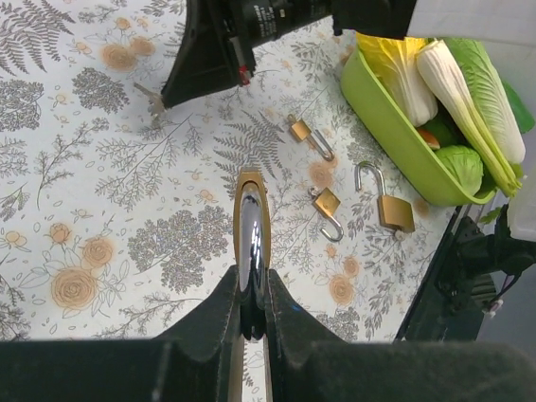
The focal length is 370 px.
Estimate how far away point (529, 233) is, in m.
0.516
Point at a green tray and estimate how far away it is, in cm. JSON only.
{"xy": [375, 108], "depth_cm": 60.3}
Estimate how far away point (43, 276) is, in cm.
33.8
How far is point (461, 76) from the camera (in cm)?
55.9
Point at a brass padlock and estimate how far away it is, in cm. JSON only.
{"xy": [394, 210], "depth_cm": 59.4}
